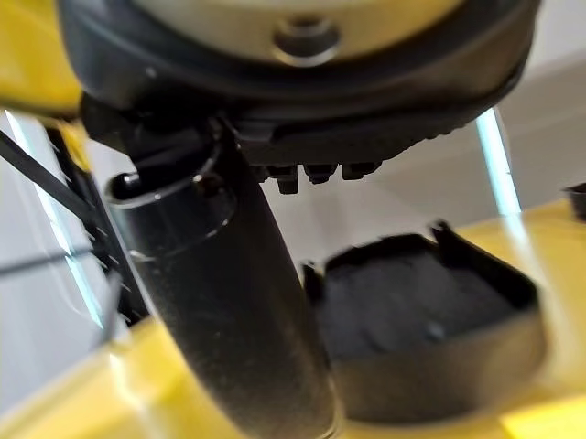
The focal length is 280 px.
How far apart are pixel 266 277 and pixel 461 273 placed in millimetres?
157

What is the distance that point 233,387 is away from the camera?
0.069 m

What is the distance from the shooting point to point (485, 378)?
0.337 feet

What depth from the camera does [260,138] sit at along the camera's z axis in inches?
2.46

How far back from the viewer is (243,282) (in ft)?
0.194

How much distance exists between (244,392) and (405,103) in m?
0.076

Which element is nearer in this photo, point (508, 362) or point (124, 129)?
point (124, 129)

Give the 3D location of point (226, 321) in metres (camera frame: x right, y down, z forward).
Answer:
(-0.014, 0.020, 0.060)

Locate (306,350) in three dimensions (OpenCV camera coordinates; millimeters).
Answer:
(4, 33, 75)

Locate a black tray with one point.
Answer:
(430,321)

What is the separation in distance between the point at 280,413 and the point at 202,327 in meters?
0.035

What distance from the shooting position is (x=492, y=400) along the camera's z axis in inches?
4.17

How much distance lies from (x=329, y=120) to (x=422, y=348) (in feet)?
0.291

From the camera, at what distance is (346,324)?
0.528ft

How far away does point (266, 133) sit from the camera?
0.060m

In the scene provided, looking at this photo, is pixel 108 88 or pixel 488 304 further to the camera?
pixel 488 304

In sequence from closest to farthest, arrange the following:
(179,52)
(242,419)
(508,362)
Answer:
(179,52), (242,419), (508,362)

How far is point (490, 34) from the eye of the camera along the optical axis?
0.151 feet
